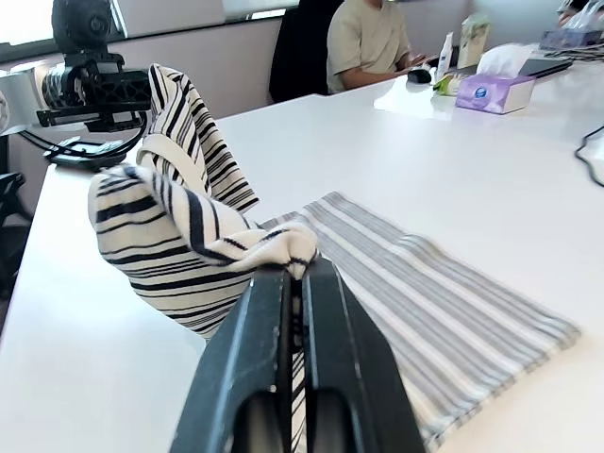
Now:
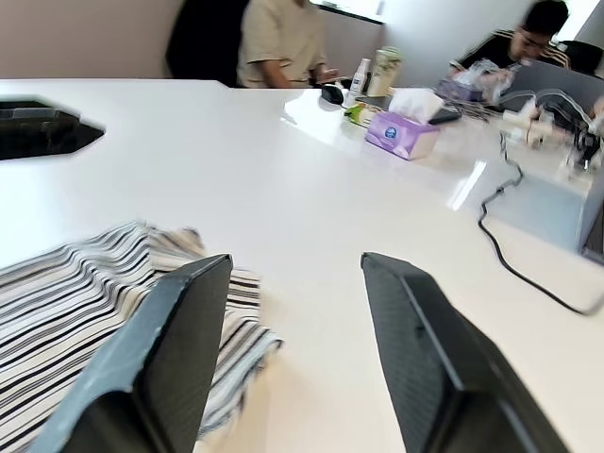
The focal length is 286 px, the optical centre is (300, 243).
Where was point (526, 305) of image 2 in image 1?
out of view
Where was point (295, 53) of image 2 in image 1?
[378, 53]
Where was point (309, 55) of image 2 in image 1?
[392, 49]
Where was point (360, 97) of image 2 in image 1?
[448, 71]
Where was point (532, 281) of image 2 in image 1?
out of view
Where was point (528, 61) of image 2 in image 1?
out of view
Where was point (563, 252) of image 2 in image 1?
out of view
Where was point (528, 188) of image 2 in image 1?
out of view
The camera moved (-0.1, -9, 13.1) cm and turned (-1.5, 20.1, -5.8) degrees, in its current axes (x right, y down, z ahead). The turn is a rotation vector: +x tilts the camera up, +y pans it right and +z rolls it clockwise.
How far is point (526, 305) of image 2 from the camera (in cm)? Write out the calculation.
Match in image 1: out of view, so can't triangulate
Depth ≈ 32.6 cm
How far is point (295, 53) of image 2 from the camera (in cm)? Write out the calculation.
Match in image 1: (378, 53)
Lens distortion: small
Corrected for the turn = (378, 53) rotated by (1.5, -20.1, 5.8) degrees = (295, 54)
Parallax in y = 54 - 53 = 1 px, too small to triangulate
Depth ≈ 138.1 cm
